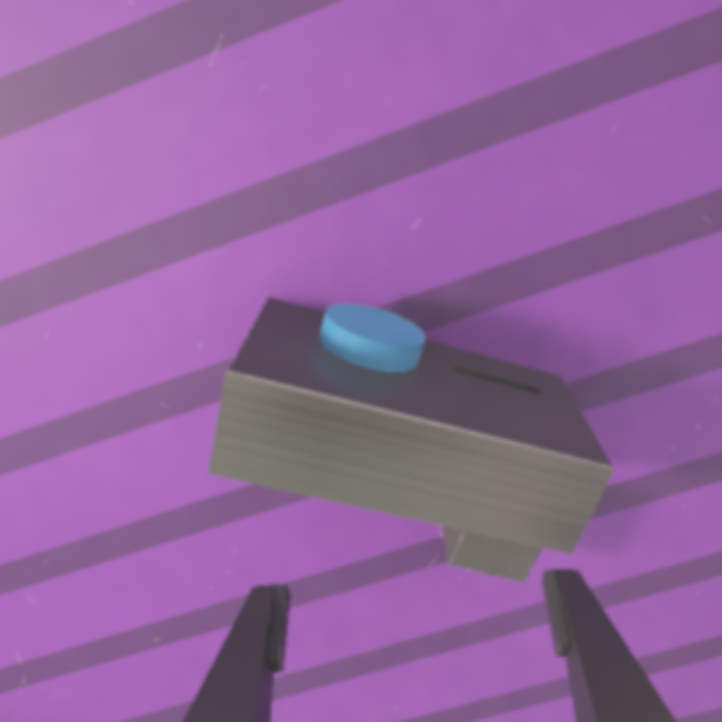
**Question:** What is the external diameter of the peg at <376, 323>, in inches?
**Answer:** 1.2

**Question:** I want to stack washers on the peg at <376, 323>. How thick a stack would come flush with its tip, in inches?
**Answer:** 0.3

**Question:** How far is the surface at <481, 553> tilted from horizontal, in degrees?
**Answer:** 0

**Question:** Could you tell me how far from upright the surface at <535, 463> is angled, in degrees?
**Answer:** 89

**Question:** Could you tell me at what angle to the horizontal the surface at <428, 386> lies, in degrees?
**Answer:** 90

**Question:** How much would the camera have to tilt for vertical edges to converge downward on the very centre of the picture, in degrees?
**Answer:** 22

